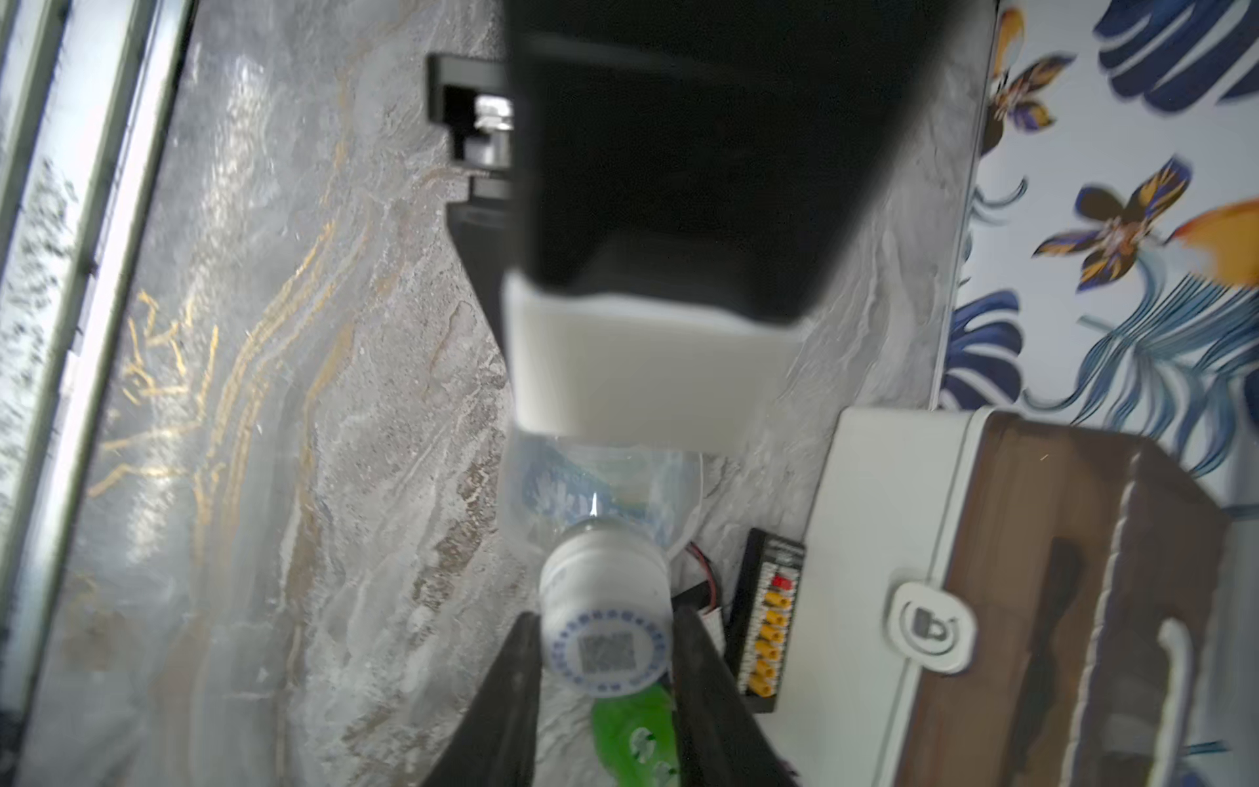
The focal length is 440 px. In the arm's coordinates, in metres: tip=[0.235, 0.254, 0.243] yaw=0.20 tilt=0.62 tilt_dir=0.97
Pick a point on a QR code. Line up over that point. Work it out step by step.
QR code: at (605, 648)
Spot straight below the gripper: (613, 636)
Offset right in the picture: about -0.005 m
Offset up in the picture: about 0.002 m
Picture right, in the arm's axes = (cos(yaw), sin(yaw)) = (cos(0.20), sin(0.20)) = (0.980, 0.199)
Picture up, in the arm's axes = (-sin(yaw), cos(yaw)) = (-0.199, 0.980)
Move = offset right * picture right + offset up * picture up = -0.005 * (0.980, 0.199) + 0.002 * (-0.199, 0.980) = (-0.005, 0.001) m
Target = tip + move = (0.235, 0.254) + (-0.005, 0.001) = (0.230, 0.255) m
Distance to move = sqrt((-0.005)^2 + 0.001^2) = 0.005 m
Lined up before the move (within 0.02 m)? 0.005 < 0.02, so yes
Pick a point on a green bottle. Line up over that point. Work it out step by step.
Green bottle: at (636, 747)
Spot straight below the gripper: (613, 636)
Offset right in the picture: about 0.109 m
Offset up in the picture: about -0.192 m
Picture right, in the arm's axes = (cos(yaw), sin(yaw)) = (cos(0.20), sin(0.20)) = (0.980, 0.199)
Picture up, in the arm's axes = (-sin(yaw), cos(yaw)) = (-0.199, 0.980)
Move = offset right * picture right + offset up * picture up = 0.109 * (0.980, 0.199) + (-0.192) * (-0.199, 0.980) = (0.145, -0.166) m
Target = tip + move = (0.235, 0.254) + (0.145, -0.166) = (0.380, 0.088) m
Distance to move = sqrt(0.145^2 + (-0.166)^2) = 0.220 m
Lined up before the move (within 0.02 m)? 0.220 >= 0.02, so no
